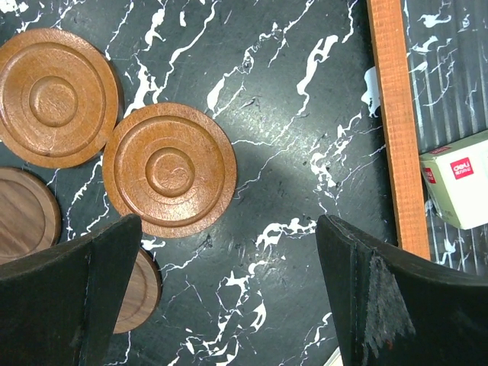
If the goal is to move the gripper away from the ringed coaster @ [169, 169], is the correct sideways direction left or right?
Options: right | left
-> right
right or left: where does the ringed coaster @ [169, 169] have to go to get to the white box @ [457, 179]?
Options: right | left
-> right
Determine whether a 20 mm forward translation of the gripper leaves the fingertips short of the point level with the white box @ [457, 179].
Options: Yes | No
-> Yes
